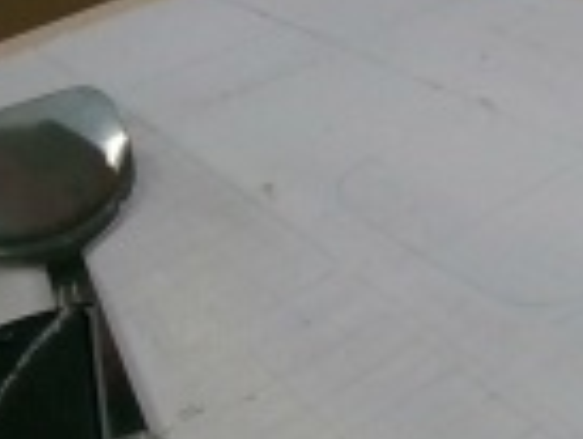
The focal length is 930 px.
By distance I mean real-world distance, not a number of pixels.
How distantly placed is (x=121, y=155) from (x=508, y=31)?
0.756 ft

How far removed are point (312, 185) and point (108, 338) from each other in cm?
12.2

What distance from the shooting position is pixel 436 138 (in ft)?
1.44

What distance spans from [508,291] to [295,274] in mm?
85

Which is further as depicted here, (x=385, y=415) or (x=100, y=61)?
(x=100, y=61)

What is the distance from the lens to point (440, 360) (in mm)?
309

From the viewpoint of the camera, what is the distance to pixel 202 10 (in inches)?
25.99

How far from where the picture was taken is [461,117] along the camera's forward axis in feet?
1.48

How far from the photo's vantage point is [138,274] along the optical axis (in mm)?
393

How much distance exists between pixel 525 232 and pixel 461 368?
0.08 metres

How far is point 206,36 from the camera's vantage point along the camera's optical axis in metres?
0.62

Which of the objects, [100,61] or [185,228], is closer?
[185,228]

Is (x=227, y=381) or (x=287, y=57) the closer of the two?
(x=227, y=381)

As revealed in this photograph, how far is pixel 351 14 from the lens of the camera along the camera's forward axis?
0.60 meters

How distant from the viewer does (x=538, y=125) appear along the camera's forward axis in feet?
1.42

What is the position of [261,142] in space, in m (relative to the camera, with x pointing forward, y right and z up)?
(0.473, -0.014, 0.037)

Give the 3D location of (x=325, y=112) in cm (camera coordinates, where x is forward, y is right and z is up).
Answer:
(48.7, 1.9, 5.4)
